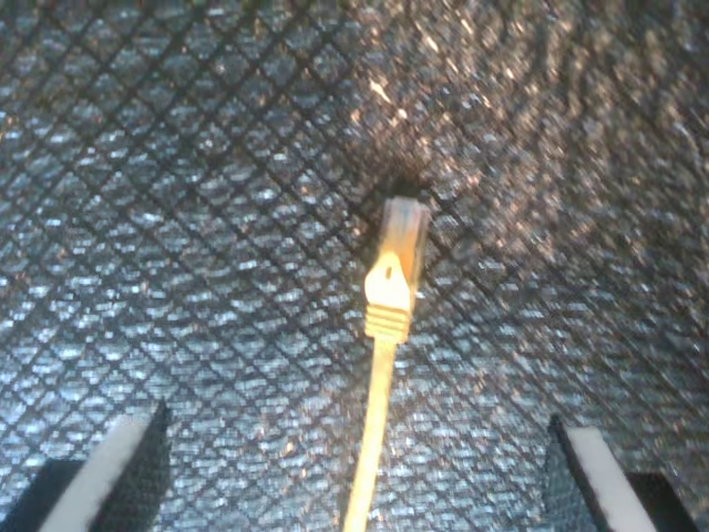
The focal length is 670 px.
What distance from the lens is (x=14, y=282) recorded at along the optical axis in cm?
19.1

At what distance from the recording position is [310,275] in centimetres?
19.5

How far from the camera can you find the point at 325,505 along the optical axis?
213mm

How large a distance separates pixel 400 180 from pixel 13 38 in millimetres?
107

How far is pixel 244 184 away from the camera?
0.19 m

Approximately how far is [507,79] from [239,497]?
147 mm

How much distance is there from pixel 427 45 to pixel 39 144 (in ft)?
0.35

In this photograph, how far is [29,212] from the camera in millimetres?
186

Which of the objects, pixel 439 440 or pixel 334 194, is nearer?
pixel 334 194

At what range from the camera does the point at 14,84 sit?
17.7cm

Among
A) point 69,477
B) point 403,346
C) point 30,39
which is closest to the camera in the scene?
point 69,477

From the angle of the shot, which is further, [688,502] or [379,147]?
[688,502]

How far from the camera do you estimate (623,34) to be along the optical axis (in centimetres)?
18.0

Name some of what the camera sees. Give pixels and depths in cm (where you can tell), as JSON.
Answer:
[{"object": "cable", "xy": [372, 444]}, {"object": "plug", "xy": [397, 261], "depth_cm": 17.9}]

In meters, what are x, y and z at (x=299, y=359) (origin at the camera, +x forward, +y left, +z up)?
(0.201, 0.019, -0.029)

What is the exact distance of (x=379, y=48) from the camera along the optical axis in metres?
0.18

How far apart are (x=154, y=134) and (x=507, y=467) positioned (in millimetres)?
144

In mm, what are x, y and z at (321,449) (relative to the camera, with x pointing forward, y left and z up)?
(208, 13, -57)
